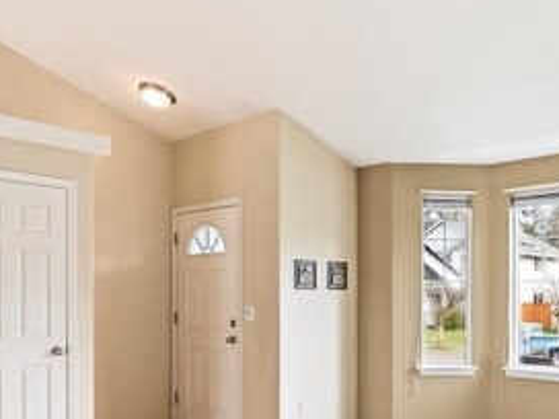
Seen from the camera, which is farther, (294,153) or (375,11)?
(294,153)

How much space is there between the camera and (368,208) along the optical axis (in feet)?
17.2

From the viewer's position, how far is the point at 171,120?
5434mm

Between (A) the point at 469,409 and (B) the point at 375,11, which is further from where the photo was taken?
(A) the point at 469,409

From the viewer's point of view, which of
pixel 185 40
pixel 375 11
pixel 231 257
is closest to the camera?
pixel 375 11

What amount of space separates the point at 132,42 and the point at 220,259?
1.73m

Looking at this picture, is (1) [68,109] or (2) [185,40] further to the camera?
(1) [68,109]

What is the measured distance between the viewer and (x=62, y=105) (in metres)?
5.26

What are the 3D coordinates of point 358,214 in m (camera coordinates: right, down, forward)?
(0.71, 0.06, 5.32)

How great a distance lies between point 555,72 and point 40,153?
3.29 meters

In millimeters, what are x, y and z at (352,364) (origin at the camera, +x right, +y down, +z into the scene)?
(633, 1338, 5084)

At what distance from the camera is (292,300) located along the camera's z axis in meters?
4.66

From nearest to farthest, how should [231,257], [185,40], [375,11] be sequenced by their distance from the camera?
[375,11], [185,40], [231,257]

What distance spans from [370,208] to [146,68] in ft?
6.62

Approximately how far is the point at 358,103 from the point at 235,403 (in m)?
2.53

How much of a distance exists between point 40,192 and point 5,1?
123cm

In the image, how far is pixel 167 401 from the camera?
5535mm

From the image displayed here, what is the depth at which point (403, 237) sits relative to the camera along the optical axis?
502cm

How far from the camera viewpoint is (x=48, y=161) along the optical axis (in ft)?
14.4

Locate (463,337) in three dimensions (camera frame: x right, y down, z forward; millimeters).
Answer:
(1554, 1079, 4880)

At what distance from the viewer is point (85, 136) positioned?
4.51 m

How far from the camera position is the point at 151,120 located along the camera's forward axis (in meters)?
5.57

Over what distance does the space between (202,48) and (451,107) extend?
1.69m
